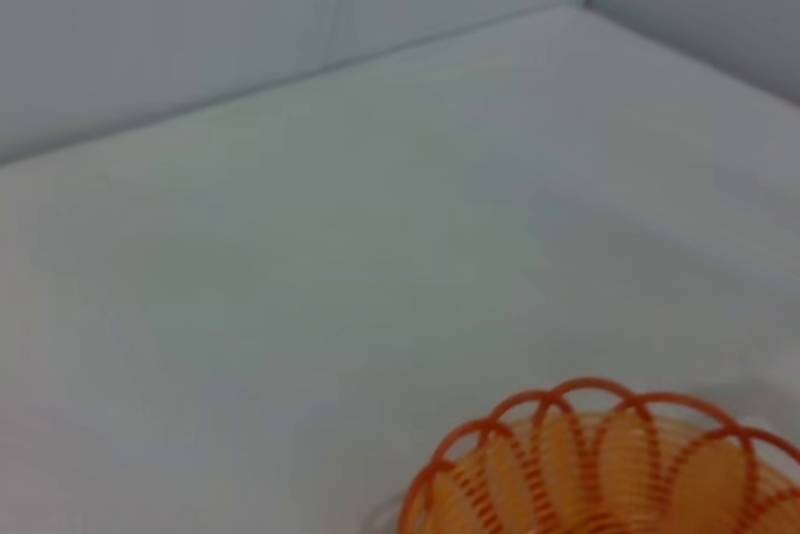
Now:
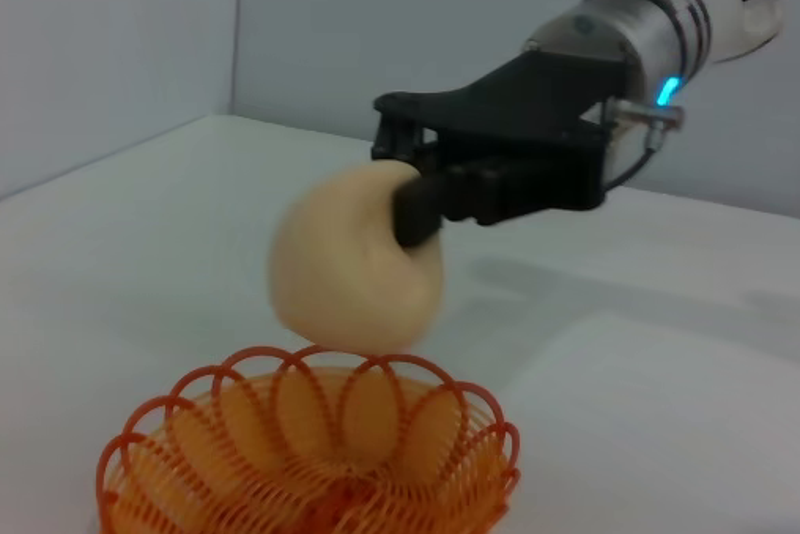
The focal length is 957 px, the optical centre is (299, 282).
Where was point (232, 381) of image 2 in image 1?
[558, 412]
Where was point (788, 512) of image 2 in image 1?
out of view
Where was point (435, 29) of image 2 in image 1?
out of view
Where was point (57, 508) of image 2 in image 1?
[331, 487]
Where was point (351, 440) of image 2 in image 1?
[676, 513]
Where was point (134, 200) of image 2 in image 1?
[459, 101]
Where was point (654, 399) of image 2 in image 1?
out of view
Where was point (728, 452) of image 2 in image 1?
out of view
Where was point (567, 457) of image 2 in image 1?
out of view
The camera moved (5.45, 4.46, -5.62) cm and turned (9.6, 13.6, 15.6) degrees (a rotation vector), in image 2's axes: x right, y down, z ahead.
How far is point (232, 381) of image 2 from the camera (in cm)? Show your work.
In image 1: (558, 412)
Lens distortion: small
Corrected for the turn = (558, 412) rotated by (-9.6, -13.6, -15.6) degrees = (378, 526)
Disparity in x = 378 - 232 = 146 px
Pixels from centre = 378 - 299 = 79 px
Depth = (focal length * move right - pixels from centre * move ahead) / disparity = (957 * 5.45 - 79 * (-5.62)) / 146 = (5215.65 - (-443.98)) / 146 = 5659.63 / 146 = 38.8 cm
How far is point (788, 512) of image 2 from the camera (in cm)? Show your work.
In image 1: out of view, so can't triangulate
Estimated depth ~ 43.1 cm
